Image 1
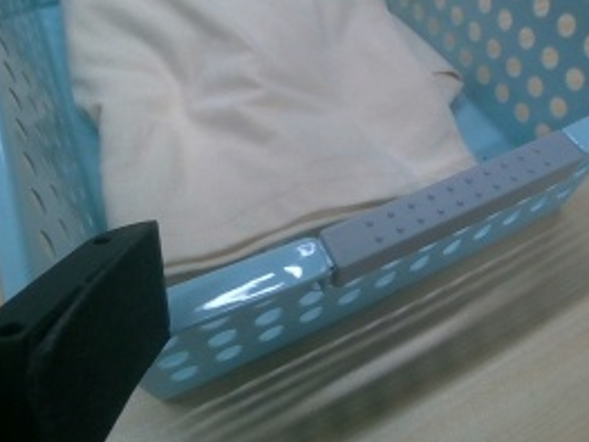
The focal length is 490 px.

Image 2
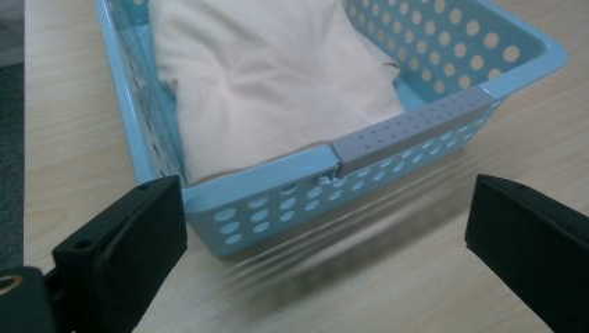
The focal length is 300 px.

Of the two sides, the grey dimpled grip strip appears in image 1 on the right.
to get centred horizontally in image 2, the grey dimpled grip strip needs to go left.
